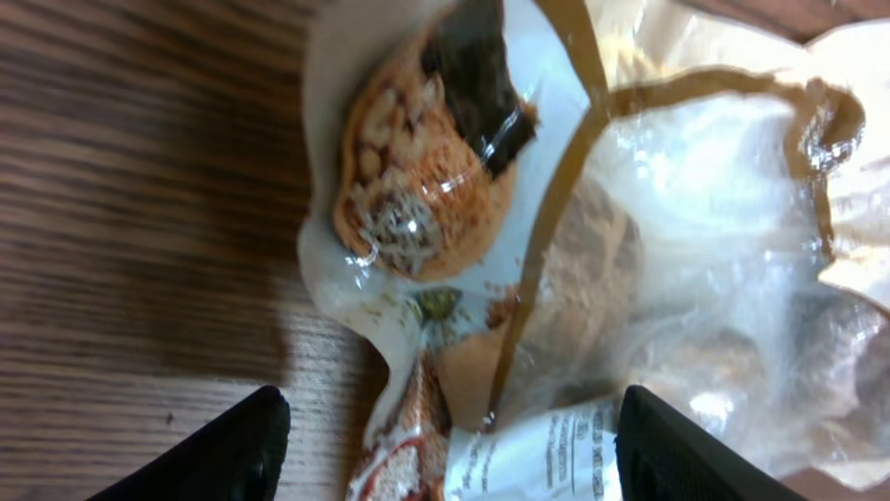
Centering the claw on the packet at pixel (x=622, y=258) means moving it 3.7 centimeters to the right and 3.0 centimeters up.
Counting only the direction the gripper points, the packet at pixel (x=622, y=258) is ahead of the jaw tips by 1.2 centimeters.
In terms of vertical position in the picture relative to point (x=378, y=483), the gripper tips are further up.
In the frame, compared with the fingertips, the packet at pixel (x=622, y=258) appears higher.
